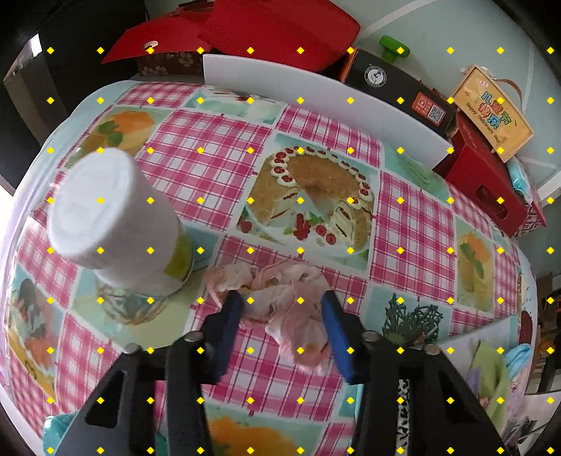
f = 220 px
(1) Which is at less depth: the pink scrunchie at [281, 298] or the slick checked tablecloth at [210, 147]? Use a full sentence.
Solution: Checking the pink scrunchie at [281, 298] against the slick checked tablecloth at [210, 147], the one with less depth is the pink scrunchie.
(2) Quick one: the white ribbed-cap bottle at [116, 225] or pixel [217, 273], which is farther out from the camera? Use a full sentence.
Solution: Of the two, pixel [217, 273] and the white ribbed-cap bottle at [116, 225], the farther is pixel [217, 273].
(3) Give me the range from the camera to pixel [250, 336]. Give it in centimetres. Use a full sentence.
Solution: In camera coordinates, pixel [250, 336] has a depth of 14.2 cm.
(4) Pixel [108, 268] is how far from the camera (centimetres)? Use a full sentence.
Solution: The camera's distance to pixel [108, 268] comes out to 6.6 cm.
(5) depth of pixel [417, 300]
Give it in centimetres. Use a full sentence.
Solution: Measured from the camera, pixel [417, 300] is 16.9 cm away.
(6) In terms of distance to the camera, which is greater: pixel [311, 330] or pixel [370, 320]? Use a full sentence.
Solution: Ranking pixel [311, 330] and pixel [370, 320] by depth, the farther comes out as pixel [370, 320].
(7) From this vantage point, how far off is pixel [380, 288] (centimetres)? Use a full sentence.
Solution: From the viewpoint of this photo, pixel [380, 288] is 16.7 cm away.
